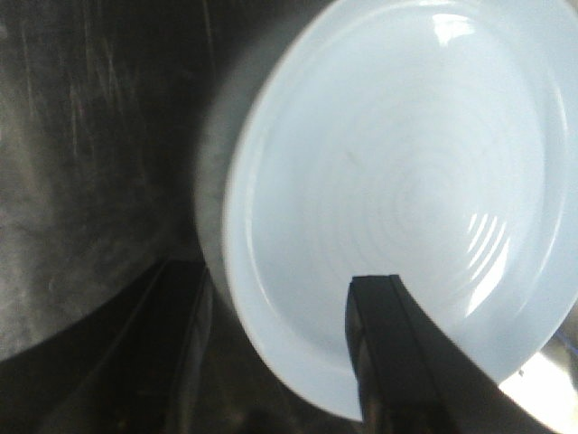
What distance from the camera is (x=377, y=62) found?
0.18m

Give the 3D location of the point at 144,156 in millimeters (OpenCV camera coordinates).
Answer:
(-45, -14, 151)

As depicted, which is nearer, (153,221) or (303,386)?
(153,221)

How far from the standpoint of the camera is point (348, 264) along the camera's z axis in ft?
0.62

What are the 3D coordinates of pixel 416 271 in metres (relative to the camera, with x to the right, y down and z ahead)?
(0.063, 0.034, 0.205)

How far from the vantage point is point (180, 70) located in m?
0.15

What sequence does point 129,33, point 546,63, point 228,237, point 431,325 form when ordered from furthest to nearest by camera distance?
point 546,63 > point 228,237 > point 129,33 > point 431,325

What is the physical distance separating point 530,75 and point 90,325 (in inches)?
7.65

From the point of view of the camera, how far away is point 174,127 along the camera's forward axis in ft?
0.50

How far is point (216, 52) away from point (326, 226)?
0.08 meters

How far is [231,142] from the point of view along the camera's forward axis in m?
0.16

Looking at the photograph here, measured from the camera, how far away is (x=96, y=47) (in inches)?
5.51

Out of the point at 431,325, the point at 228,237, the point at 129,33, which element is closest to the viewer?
the point at 431,325

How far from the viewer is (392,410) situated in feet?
0.23

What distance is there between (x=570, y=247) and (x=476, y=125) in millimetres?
76

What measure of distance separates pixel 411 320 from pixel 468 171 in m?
0.13

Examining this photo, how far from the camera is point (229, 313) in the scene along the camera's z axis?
0.17m

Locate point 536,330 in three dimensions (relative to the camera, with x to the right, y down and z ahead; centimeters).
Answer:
(12.3, 6.3, 21.4)

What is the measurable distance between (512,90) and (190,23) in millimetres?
144

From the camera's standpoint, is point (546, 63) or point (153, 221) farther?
point (546, 63)

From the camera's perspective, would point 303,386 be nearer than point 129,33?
No

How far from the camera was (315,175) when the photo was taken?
0.18m

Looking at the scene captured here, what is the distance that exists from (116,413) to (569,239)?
21.5 cm
